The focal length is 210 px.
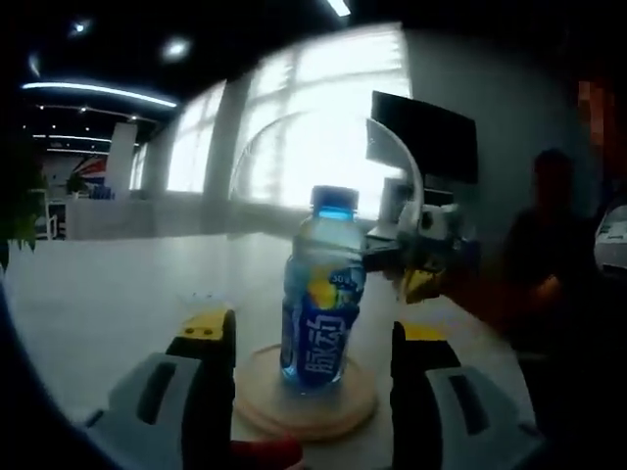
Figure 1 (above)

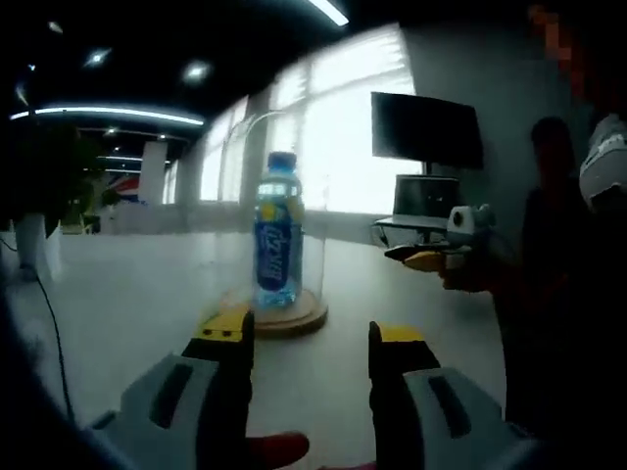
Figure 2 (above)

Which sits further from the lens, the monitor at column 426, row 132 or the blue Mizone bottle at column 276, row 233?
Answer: the monitor
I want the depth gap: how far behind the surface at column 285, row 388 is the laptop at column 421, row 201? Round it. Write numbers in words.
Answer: thirty-four inches
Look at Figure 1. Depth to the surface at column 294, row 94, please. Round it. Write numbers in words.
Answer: sixty-six inches
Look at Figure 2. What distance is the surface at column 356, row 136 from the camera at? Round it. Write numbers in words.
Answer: sixty-one inches
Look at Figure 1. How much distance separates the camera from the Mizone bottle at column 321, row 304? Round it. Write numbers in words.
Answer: six inches
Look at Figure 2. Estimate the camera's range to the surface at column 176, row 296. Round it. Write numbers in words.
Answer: eleven inches
